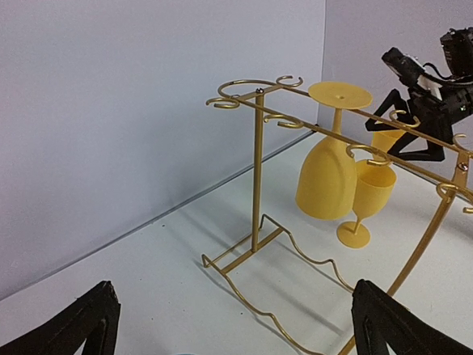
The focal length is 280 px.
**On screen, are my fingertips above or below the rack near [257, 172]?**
In the image, the fingertips are below the rack near [257, 172].

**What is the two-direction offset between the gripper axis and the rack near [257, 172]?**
In gripper coordinates, pointing the fingers straight at the rack near [257, 172] calls for a shift of 2.7 centimetres right and 9.0 centimetres down.

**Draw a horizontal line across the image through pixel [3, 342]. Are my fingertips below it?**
No.

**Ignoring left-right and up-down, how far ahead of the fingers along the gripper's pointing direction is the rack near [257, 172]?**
Counting only the direction the gripper points, the rack near [257, 172] is ahead of the jaw tips by 27.4 centimetres.

